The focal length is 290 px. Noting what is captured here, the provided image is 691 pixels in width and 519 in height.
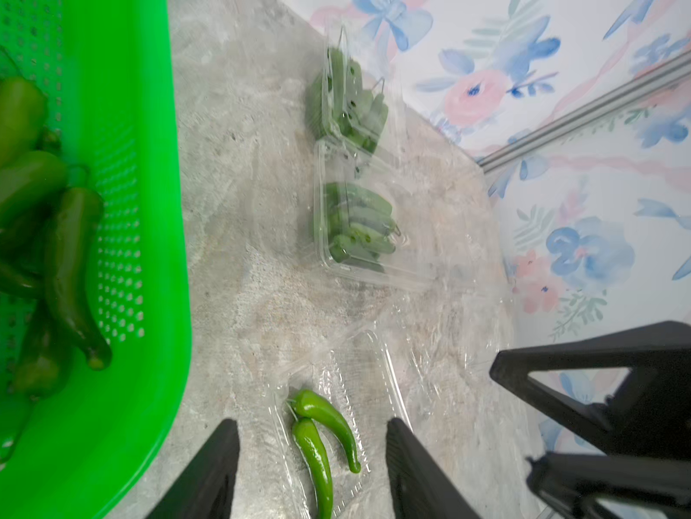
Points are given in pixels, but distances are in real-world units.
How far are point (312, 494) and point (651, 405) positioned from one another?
23.6 cm

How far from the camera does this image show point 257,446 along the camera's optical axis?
22.5cm

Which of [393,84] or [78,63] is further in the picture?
[393,84]

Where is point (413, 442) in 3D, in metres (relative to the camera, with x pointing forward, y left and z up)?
(0.082, -0.018, -0.047)

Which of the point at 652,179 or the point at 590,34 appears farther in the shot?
the point at 652,179

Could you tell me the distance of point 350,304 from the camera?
340 millimetres

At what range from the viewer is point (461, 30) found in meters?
0.50

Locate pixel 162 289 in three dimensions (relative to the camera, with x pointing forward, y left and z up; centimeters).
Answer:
(12.3, 8.4, -1.3)

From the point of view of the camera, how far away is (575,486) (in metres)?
0.10

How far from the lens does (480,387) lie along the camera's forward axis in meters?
0.51

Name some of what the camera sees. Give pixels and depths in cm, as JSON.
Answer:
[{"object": "open container", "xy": [371, 372], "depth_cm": 33.7}]

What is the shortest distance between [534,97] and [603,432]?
69.6cm

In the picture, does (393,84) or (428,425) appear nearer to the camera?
(428,425)

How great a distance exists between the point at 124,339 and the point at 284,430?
159 millimetres

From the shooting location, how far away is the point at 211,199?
24.8 centimetres

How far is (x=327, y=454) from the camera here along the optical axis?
0.27 meters

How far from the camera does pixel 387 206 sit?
374 mm

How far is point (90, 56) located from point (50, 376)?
8.08 inches
